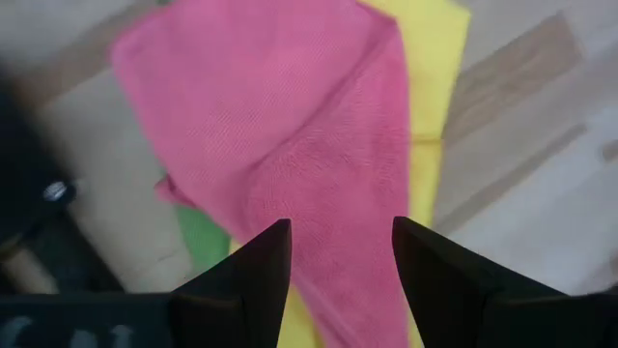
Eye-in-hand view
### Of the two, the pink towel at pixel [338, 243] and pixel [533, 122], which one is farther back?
Pixel [533, 122].

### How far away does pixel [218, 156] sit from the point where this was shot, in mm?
189 mm.

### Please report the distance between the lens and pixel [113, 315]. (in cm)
3.5 cm.

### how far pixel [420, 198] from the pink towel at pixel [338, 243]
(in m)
0.076 m.

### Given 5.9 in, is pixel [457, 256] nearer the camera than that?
Yes.

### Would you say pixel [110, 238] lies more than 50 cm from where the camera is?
No.

